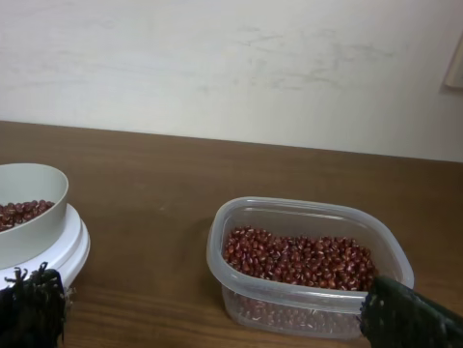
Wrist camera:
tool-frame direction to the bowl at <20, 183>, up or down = down
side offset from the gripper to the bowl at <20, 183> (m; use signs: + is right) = -0.210
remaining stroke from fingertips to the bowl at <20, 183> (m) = 0.221
